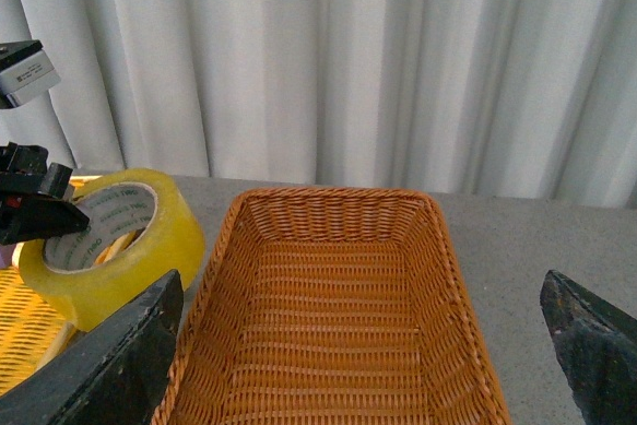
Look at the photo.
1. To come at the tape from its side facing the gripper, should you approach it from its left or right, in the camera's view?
Right
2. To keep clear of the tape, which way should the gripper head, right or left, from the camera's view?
Right
